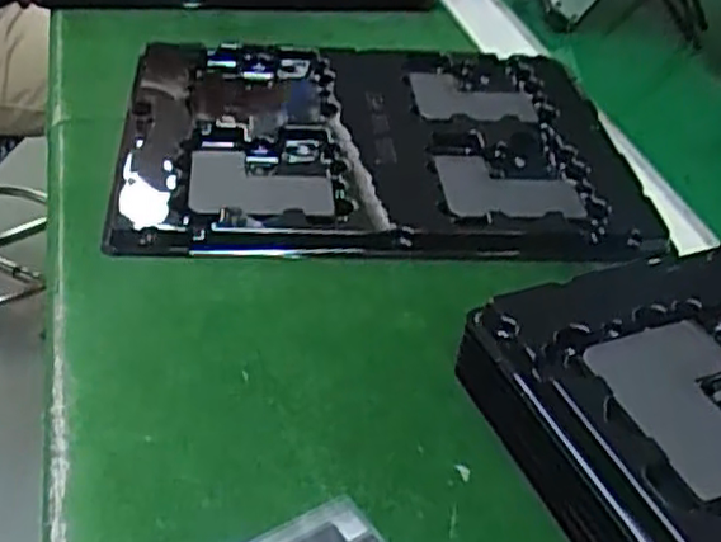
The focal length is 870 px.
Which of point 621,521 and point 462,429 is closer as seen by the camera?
point 621,521

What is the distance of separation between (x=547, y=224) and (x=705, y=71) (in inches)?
13.23

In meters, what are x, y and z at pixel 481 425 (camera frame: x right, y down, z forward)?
(0.051, 0.065, 0.363)

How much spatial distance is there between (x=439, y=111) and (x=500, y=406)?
0.885 ft

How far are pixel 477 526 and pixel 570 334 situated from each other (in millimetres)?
85

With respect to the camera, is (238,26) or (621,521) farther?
(238,26)

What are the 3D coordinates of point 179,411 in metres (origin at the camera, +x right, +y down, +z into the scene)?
(-0.074, 0.058, 0.353)

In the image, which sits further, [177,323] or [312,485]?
[177,323]

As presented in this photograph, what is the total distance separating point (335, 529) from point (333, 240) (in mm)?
171

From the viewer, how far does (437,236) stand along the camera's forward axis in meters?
0.45

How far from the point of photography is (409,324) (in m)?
0.41

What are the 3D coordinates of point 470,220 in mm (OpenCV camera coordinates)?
(58, -27, 462)

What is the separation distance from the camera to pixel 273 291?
0.41 metres

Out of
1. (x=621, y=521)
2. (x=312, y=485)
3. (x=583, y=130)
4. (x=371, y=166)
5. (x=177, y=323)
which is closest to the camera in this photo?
(x=621, y=521)

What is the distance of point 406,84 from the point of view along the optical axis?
570mm

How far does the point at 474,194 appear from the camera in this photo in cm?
47.6

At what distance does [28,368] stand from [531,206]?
120.5cm

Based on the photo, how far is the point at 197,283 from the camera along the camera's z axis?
0.42 m

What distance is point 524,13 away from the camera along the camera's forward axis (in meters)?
0.74

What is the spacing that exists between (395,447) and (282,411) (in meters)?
0.05

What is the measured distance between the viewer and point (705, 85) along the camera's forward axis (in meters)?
0.73

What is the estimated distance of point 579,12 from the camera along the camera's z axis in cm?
67.3

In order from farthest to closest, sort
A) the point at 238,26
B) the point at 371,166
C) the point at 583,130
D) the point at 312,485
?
the point at 238,26, the point at 583,130, the point at 371,166, the point at 312,485
